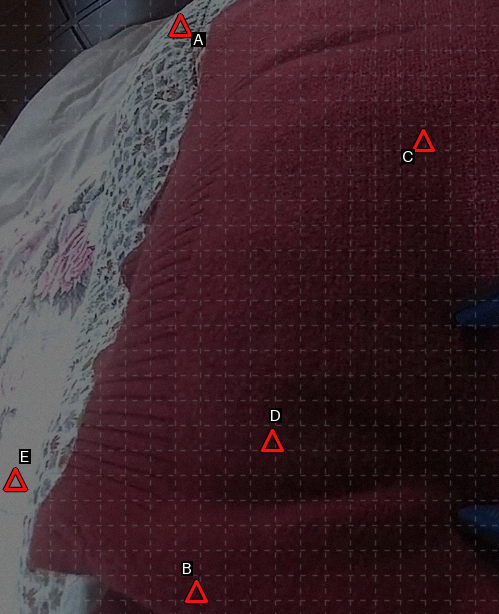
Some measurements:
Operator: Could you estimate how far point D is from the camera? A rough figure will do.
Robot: Roughly 12 centimetres
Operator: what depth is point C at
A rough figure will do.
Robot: Roughly 13 centimetres
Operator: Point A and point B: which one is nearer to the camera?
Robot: Point B
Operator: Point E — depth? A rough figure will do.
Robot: Roughly 55 centimetres
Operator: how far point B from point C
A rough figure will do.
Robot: Roughly 14 centimetres
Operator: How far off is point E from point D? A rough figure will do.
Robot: Roughly 56 centimetres
